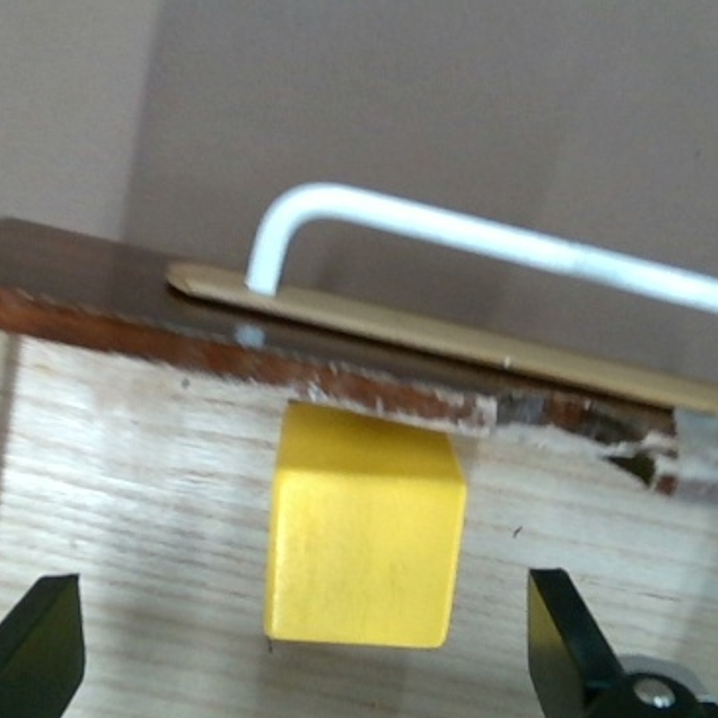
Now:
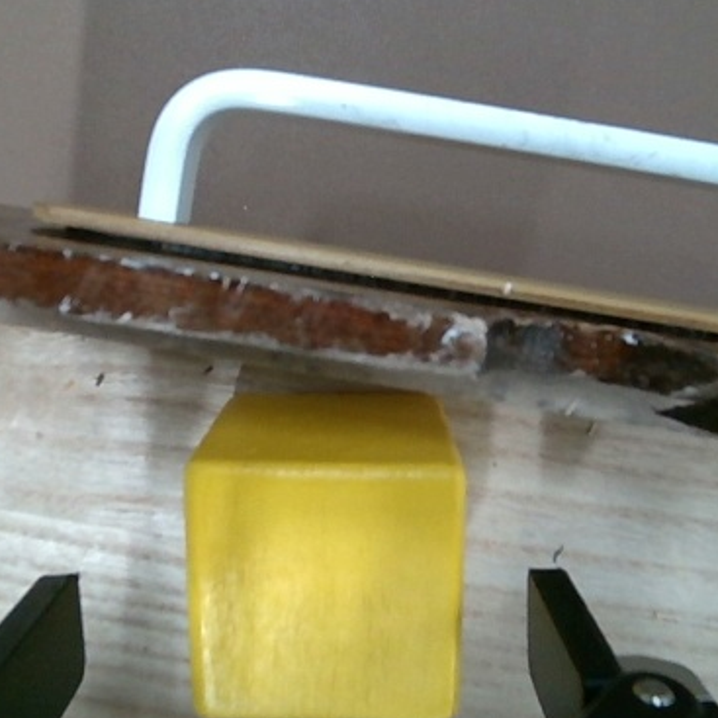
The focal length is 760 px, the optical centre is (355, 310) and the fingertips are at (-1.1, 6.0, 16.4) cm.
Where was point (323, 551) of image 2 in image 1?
[366, 533]
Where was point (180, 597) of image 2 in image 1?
[234, 547]
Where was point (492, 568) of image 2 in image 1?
[468, 539]
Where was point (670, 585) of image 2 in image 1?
[596, 558]
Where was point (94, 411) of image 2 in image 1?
[179, 407]
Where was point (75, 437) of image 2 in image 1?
[162, 425]
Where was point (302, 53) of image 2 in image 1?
[336, 93]
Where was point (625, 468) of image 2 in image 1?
[572, 473]
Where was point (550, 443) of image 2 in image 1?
[520, 453]
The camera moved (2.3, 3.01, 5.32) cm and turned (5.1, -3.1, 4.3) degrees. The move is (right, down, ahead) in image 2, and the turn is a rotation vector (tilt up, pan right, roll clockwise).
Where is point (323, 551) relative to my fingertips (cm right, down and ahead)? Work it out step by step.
Same point in image 1: (366, 533)
Lens distortion: small
Corrected for the turn = (366, 533) rotated by (-5.1, 3.1, -4.3) degrees = (428, 606)
Shift in x = 428 - 323 = 105 px
Pixels from centre = 428 - 355 = 73 px
Depth = (focal length * move right - pixels from centre * move ahead) / shift = (760 * 2.3 - 73 * 5.32) / 105 = (1748 - 388.36) / 105 = 1359.64 / 105 = 12.9 cm
Right of the camera = (x - centre x) * depth / focal length = (323 - 355) * 12.9 / 760 = -0.5 cm
Down from the camera = (y - centre y) * depth / focal length = (551 - 310) * 12.9 / 760 = 4.1 cm
From the fingertips = (right, down, depth) - fingertips = (-0.5, 4.1, 12.9) - (-1.1, 6.0, 16.4) = (0.6, -1.9, -3.5) cm
Is that point where the fingertips would close? no
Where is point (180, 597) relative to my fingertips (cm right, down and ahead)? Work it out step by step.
Same point in image 1: (234, 547)
Lens distortion: small
Corrected for the turn = (234, 547) rotated by (-5.1, 3.1, -4.3) degrees = (294, 629)
Shift in x = 294 - 180 = 114 px
Pixels from centre = 294 - 355 = -61 px
Depth = (focal length * move right - pixels from centre * move ahead) / shift = (760 * 2.3 - (-61) * 5.32) / 114 = (1748 - (-324.52)) / 114 = 2072.52 / 114 = 18.2 cm
Right of the camera = (x - centre x) * depth / focal length = (180 - 355) * 18.2 / 760 = -4.2 cm
Down from the camera = (y - centre y) * depth / focal length = (597 - 310) * 18.2 / 760 = 6.9 cm
From the fingertips = (right, down, depth) - fingertips = (-4.2, 6.9, 18.2) - (-1.1, 6.0, 16.4) = (-3.1, 0.9, 1.8) cm
Is that point where the fingertips would close? no
